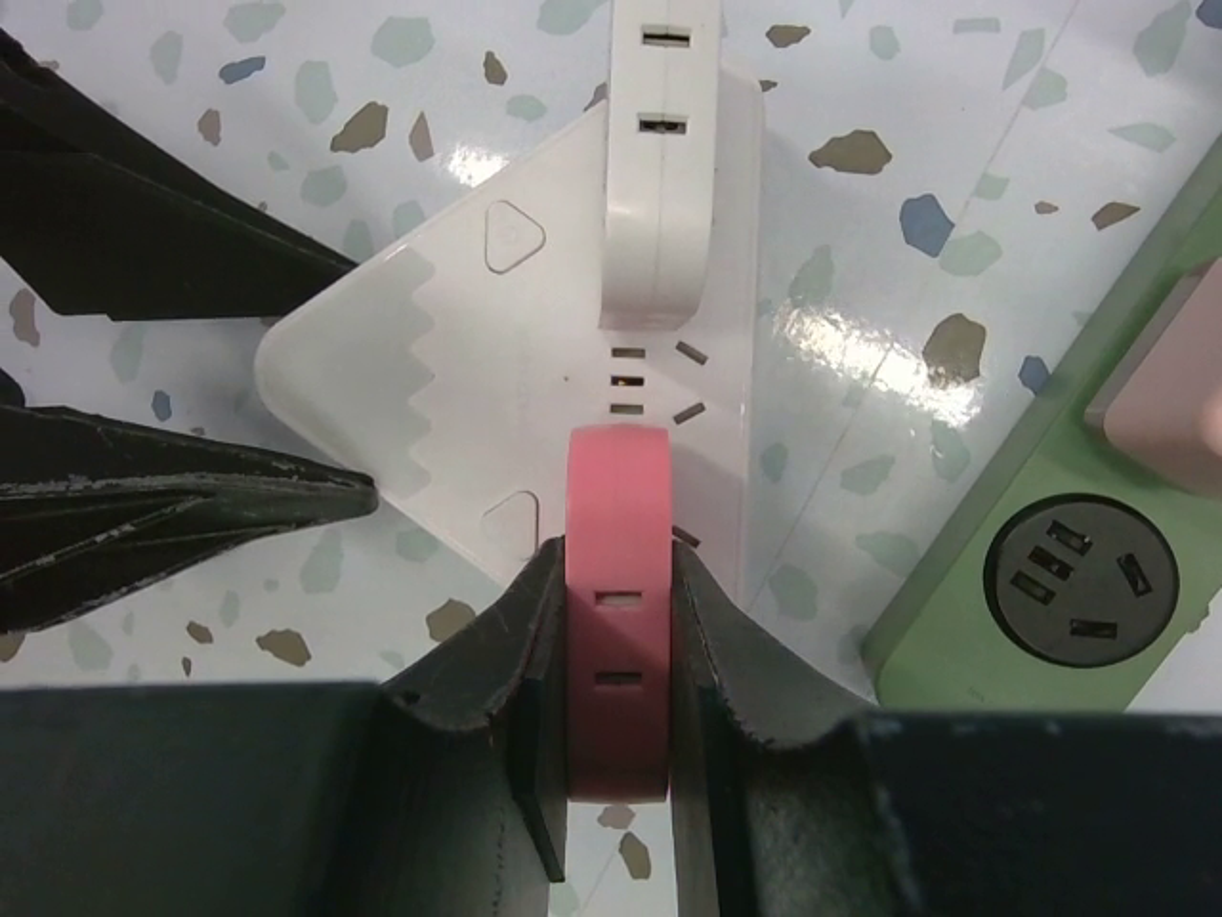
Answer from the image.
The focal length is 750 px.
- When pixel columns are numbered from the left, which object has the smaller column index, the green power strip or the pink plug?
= the pink plug
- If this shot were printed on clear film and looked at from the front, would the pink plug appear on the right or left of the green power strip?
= left
